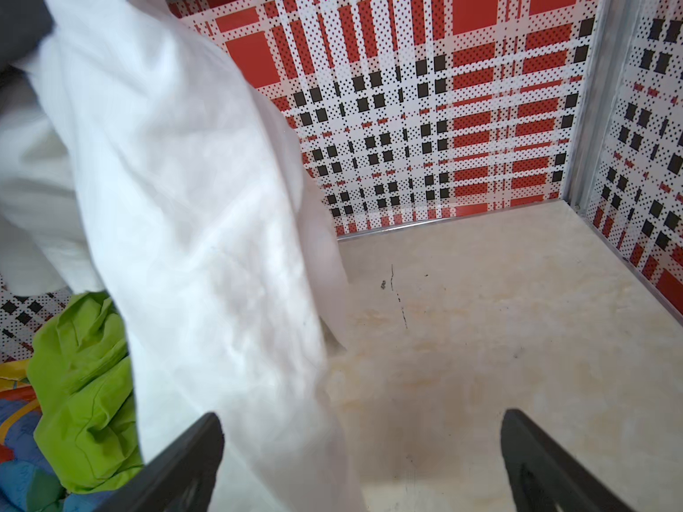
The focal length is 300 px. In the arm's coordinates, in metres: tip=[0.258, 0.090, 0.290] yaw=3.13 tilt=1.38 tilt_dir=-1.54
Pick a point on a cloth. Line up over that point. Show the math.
Cloth: at (210, 227)
Spot straight below the gripper: below the picture
Error right in the picture ~ -0.051 m
Error up in the picture ~ 0.058 m
Picture right, in the arm's axes = (cos(yaw), sin(yaw)) = (cos(3.13), sin(3.13)) = (-1.000, 0.012)
Picture up, in the arm's axes = (-sin(yaw), cos(yaw)) = (-0.012, -1.000)
Move = error right * picture right + error up * picture up = -0.051 * (-1.000, 0.012) + 0.058 * (-0.012, -1.000) = (0.050, -0.059) m
Target = tip + move = (0.258, 0.090) + (0.050, -0.059) = (0.308, 0.031) m
Length of the move = sqrt(0.050**2 + (-0.059)**2) = 0.077 m
Lined up before moving (within 0.02 m)? 0.077 >= 0.02, so no
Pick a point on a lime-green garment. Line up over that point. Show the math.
Lime-green garment: at (79, 368)
Spot straight below the gripper: below the picture
Error right in the picture ~ -0.386 m
Error up in the picture ~ 0.173 m
Picture right, in the arm's axes = (cos(yaw), sin(yaw)) = (cos(3.13), sin(3.13)) = (-1.000, 0.012)
Picture up, in the arm's axes = (-sin(yaw), cos(yaw)) = (-0.012, -1.000)
Move = error right * picture right + error up * picture up = -0.386 * (-1.000, 0.012) + 0.173 * (-0.012, -1.000) = (0.384, -0.178) m
Target = tip + move = (0.258, 0.090) + (0.384, -0.178) = (0.642, -0.088) m
Length of the move = sqrt(0.384**2 + (-0.178)**2) = 0.423 m
Lined up before moving (within 0.02 m)? 0.423 >= 0.02, so no
